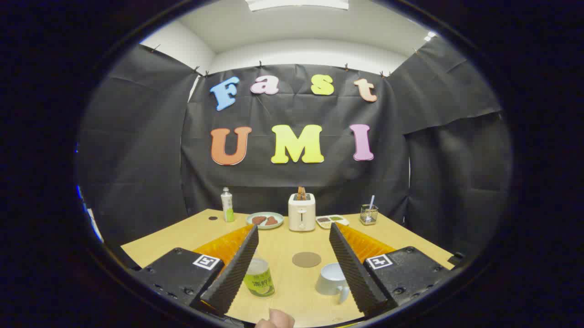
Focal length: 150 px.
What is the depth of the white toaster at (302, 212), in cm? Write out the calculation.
True size: about 11.3 cm
Edge pixels: (288, 212), (315, 212)
Size in pixels = 315 - 288 = 27 px
Distance from the camera = focal length * true size / size in pixels = 150 * 11.3 / 27 = 62.8 cm
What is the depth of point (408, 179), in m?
0.891
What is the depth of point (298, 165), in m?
0.893
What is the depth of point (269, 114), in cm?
91.8
